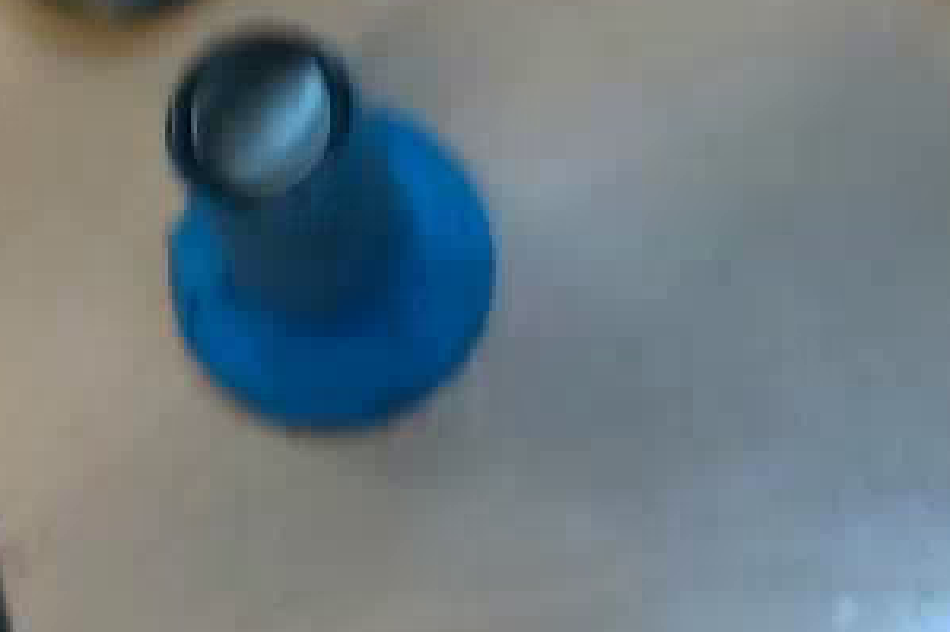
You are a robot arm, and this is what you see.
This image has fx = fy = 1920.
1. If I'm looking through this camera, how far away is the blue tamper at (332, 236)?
about 26.0 centimetres
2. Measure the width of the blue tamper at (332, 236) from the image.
about 4.8 centimetres
